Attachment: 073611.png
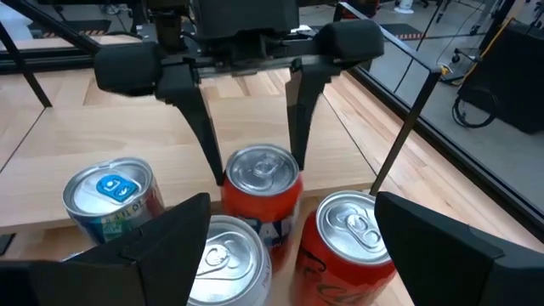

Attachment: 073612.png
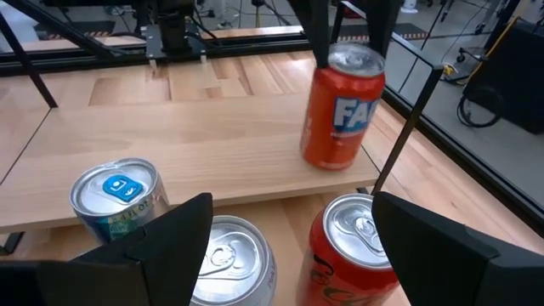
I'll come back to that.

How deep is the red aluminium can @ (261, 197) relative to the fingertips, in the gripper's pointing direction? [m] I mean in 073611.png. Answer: 0.07
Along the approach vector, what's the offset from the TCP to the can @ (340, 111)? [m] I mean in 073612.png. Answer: 0.15
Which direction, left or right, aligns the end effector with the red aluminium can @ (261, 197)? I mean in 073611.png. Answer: left
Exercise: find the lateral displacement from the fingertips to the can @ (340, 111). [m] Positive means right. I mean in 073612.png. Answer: 0.05
